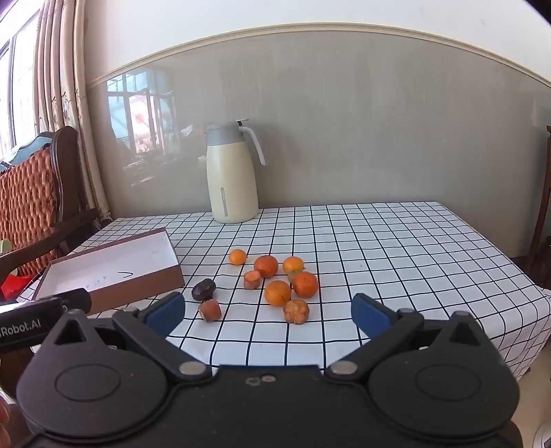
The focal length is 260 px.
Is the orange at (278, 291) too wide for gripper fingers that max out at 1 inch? yes
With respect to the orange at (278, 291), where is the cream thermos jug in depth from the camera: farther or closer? farther
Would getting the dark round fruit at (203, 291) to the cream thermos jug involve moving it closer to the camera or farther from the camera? farther
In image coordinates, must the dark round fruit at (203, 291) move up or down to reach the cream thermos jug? up
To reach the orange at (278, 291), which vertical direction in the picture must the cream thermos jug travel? down
